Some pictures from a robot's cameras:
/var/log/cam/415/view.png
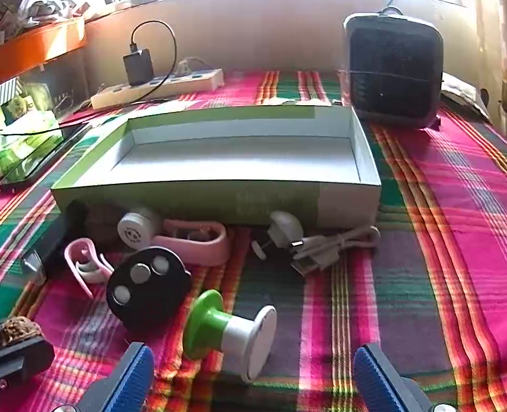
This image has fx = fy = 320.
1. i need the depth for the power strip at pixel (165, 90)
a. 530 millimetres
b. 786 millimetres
a.
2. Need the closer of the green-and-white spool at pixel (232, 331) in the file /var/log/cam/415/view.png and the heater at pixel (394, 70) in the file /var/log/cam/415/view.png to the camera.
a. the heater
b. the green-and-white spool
b.
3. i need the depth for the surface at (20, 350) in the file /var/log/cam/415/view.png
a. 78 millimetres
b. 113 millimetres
b.
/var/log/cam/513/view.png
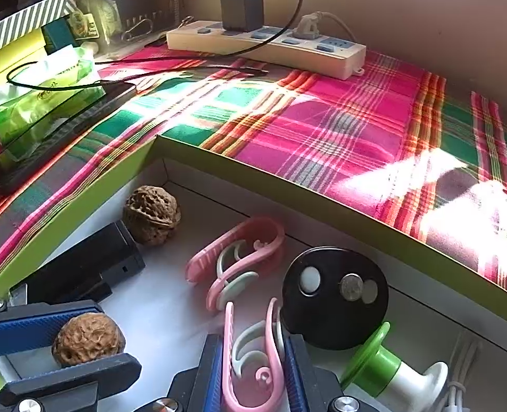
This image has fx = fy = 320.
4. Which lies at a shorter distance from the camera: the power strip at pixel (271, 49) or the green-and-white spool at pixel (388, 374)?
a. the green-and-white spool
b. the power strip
a.
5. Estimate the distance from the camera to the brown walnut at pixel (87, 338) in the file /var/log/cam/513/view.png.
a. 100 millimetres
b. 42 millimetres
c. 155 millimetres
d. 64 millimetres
a.
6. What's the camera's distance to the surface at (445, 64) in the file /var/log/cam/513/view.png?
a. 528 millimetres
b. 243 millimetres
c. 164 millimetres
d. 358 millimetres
d.
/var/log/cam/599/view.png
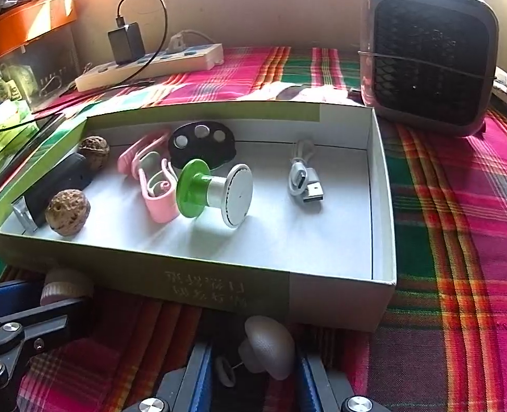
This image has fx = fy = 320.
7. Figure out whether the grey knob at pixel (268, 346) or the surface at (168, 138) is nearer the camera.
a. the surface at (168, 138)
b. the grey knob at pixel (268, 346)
b.
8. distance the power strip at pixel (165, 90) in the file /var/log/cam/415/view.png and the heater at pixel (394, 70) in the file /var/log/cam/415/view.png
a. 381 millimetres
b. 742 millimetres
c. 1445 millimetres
a.
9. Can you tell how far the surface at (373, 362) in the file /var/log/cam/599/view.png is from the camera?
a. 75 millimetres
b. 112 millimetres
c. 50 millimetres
b.
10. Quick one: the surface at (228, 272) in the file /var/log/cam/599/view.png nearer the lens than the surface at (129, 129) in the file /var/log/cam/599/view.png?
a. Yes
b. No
a.
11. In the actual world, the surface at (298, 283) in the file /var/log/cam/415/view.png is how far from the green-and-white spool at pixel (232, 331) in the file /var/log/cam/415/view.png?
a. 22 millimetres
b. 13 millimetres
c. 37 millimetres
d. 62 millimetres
d.
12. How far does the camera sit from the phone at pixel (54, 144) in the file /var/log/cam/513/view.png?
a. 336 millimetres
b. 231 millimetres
b.
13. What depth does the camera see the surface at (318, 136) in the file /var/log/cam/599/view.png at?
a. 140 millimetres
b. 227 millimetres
b.
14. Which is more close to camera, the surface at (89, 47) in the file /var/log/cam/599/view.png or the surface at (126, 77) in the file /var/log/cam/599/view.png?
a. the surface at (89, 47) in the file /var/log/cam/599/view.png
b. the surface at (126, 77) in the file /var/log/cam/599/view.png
b.
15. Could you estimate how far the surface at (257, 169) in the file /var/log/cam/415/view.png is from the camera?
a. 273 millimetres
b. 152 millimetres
a.
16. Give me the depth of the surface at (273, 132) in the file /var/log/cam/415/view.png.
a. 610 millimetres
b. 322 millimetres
b.
